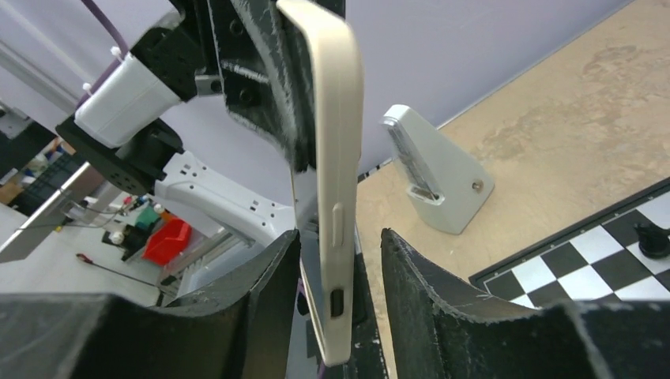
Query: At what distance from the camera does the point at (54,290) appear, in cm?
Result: ~225.1cm
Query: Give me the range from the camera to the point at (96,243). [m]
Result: ~2.658m
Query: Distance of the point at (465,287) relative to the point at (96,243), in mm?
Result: ~3247mm
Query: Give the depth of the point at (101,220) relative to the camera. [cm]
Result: ~115.9cm
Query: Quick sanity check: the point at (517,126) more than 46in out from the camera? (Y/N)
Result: N
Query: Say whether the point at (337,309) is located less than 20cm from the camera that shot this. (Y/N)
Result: Y
